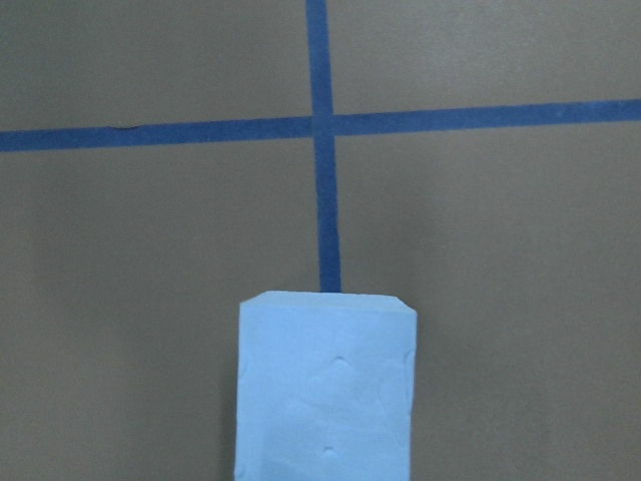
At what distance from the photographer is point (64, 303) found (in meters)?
0.221

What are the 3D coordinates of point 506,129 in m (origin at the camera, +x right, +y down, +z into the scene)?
(0.086, -0.050, 0.214)

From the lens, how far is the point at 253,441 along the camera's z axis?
15.4 cm

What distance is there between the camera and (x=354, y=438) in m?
0.152

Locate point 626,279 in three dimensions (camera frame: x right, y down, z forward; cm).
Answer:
(13.8, 1.8, 20.8)

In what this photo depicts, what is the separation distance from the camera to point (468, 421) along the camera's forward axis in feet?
0.687

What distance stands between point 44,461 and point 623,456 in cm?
26.8

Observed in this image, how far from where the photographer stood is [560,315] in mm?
209

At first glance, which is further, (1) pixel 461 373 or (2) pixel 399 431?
(1) pixel 461 373

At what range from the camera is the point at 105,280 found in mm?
221

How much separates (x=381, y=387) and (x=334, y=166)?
0.106 meters

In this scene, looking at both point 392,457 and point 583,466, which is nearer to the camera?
point 392,457

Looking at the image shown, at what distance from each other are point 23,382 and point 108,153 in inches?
4.61

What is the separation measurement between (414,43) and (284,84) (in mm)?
64

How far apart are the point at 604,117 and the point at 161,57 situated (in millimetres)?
210

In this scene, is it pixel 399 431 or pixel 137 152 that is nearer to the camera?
pixel 399 431

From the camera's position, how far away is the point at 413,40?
21.7cm

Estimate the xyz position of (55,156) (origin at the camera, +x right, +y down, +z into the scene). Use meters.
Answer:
(-0.129, -0.040, 0.224)

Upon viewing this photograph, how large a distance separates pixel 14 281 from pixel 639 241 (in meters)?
0.294

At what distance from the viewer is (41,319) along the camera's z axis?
22.1 cm

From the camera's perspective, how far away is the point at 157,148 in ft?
0.727
